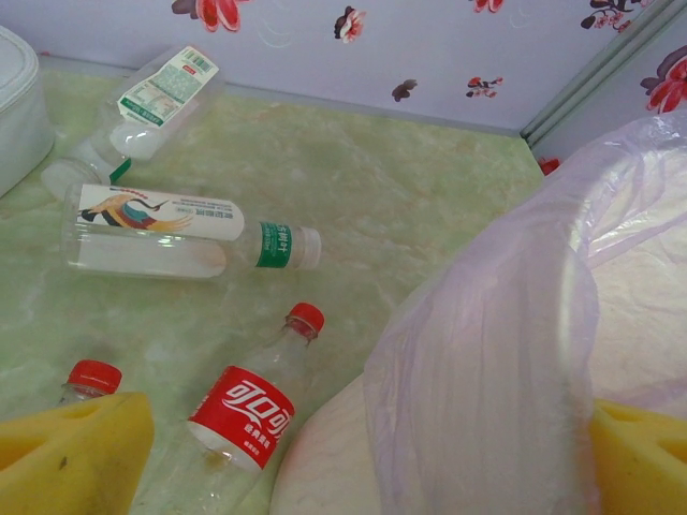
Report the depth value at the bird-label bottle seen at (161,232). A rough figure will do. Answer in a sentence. It's about 31cm away.
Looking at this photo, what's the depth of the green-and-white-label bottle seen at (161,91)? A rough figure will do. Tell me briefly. Looks like 39cm.
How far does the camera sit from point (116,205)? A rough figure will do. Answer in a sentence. The depth is 31cm.
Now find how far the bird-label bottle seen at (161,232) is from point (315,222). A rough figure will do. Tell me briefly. 18cm
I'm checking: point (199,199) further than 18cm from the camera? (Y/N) Y.
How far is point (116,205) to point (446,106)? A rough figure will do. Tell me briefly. Around 54cm, point to point.
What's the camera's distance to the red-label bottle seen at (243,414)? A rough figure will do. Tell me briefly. Estimated at 28cm.
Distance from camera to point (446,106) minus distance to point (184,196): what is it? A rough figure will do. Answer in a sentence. That's about 34cm.
